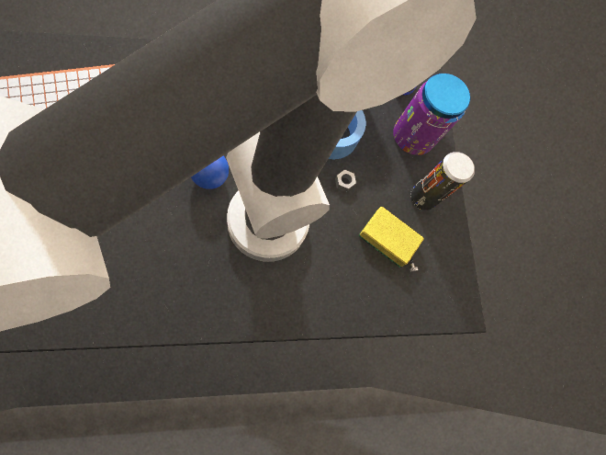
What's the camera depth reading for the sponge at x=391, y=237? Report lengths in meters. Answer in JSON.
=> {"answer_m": 0.720}
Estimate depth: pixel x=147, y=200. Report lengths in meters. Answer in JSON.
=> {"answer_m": 0.264}
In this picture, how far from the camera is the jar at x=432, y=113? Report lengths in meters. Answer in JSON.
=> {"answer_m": 0.697}
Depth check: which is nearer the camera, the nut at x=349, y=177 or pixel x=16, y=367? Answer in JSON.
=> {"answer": "nut at x=349, y=177"}
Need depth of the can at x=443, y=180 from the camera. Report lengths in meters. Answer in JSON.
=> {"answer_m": 0.673}
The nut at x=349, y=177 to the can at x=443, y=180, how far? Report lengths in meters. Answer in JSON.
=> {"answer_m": 0.168}
